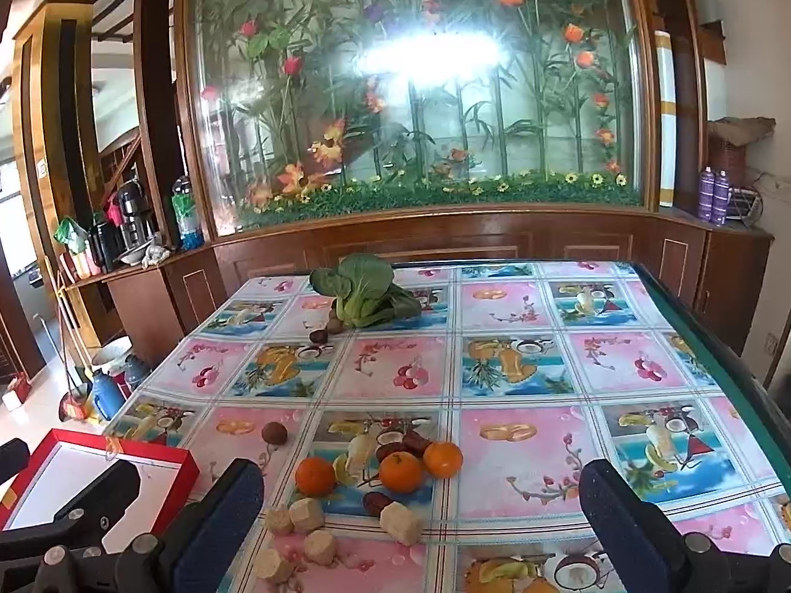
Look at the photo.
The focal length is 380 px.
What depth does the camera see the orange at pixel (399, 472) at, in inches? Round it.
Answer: approx. 11 in
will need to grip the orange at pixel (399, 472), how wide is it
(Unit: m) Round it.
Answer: approx. 0.04 m
